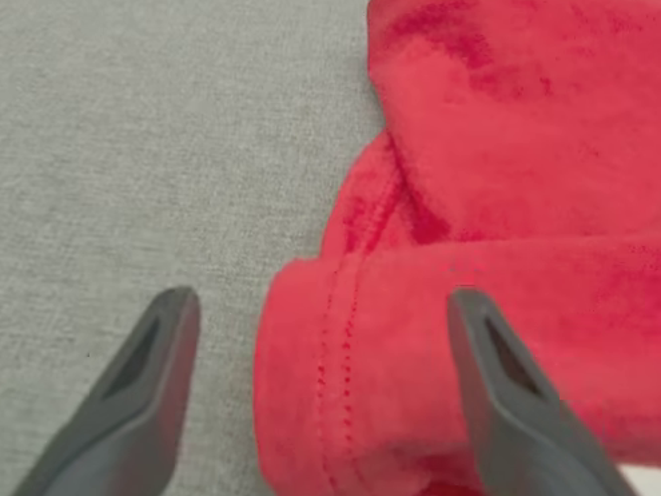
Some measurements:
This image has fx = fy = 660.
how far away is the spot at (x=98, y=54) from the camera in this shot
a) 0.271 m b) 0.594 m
a

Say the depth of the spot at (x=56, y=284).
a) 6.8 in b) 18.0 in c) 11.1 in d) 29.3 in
a

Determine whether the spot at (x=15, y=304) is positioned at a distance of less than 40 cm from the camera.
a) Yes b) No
a

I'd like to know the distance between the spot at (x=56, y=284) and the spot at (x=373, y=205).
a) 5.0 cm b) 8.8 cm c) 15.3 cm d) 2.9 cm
b

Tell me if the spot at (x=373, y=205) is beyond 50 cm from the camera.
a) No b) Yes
a

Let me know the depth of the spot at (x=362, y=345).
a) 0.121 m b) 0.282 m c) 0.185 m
a

